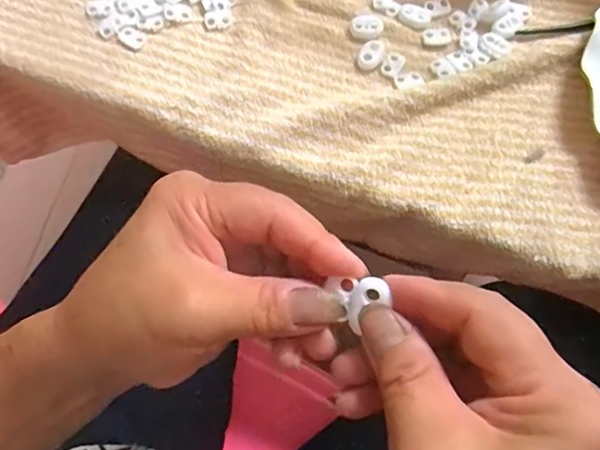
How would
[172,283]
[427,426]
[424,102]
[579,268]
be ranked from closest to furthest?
[427,426] → [172,283] → [579,268] → [424,102]

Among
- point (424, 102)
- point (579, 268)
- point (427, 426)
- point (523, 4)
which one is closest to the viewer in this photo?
point (427, 426)

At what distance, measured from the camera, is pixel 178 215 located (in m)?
0.20

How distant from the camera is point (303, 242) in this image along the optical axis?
0.20 metres

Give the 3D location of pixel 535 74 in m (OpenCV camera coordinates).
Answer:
(0.157, -0.100, 0.355)

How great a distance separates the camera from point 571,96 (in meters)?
0.35

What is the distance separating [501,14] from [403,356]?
0.29 meters

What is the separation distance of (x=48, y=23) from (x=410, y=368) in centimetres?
34.4

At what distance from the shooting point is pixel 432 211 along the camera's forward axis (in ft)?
1.05

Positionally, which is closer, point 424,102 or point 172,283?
point 172,283

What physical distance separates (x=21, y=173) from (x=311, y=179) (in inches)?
28.35

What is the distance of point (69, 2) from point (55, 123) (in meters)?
0.09

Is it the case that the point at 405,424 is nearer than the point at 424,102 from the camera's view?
Yes

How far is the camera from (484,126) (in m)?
0.34

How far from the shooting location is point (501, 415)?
0.521 ft

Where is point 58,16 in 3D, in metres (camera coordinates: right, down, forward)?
(-0.169, -0.146, 0.372)

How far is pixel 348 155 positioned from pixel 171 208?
16.0 centimetres

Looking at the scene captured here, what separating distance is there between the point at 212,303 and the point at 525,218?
21.4 centimetres

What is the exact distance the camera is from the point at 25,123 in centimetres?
40.4

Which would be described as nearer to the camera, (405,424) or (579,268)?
(405,424)

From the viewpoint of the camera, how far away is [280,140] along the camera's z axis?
33.4cm

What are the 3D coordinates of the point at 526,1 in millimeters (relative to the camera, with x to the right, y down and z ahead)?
(161, -159, 379)

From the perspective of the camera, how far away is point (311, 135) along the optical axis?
335mm
